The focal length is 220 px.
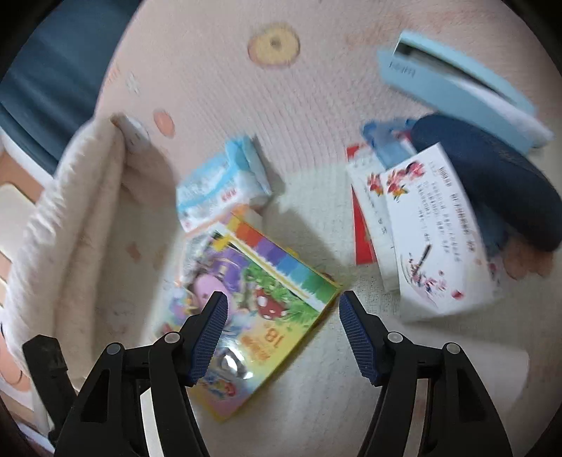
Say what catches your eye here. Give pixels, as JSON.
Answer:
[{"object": "dark blue pouch", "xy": [491, 182]}, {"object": "light blue case", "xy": [452, 87]}]

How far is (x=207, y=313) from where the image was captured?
0.312ft

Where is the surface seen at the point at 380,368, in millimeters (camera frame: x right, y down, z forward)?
(36, 48, 61)

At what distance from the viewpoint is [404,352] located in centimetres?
6.3

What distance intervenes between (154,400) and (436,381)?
0.099 metres

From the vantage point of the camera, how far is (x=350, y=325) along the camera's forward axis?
9.4 cm

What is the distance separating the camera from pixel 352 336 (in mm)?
90

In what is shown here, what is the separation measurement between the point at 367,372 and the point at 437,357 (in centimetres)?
3.0

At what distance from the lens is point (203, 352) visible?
0.259 feet

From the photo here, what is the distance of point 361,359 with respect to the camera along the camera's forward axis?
0.248ft

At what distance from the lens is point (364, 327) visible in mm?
81

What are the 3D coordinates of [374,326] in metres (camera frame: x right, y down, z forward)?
(0.041, 0.039, 0.082)

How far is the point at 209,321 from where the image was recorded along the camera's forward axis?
0.299ft
